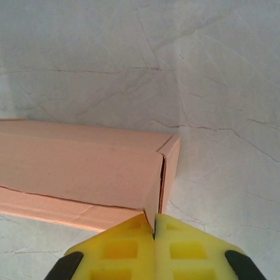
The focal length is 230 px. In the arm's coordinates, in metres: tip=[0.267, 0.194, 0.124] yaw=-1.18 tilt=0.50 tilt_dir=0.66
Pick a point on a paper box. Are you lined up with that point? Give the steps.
Paper box: pixel (64, 166)
Where the gripper would land: (170, 184)
Offset right in the image ≈ -0.052 m
Offset up in the image ≈ 0.023 m
Image right, in the arm's axes = (cos(yaw), sin(yaw)) = (cos(-1.18), sin(-1.18)) = (0.381, -0.925)
Image up, in the arm's axes = (-sin(yaw), cos(yaw)) = (0.925, 0.381)
Move = offset right * image right + offset up * image up = -0.052 * (0.381, -0.925) + 0.023 * (0.925, 0.381) = (0.001, 0.057) m
Target = tip + move = (0.267, 0.194) + (0.001, 0.057) = (0.268, 0.251) m
Distance to move = sqrt(0.001^2 + 0.057^2) = 0.057 m
Lined up (within 0.02 m)? 0.057 >= 0.02, so no
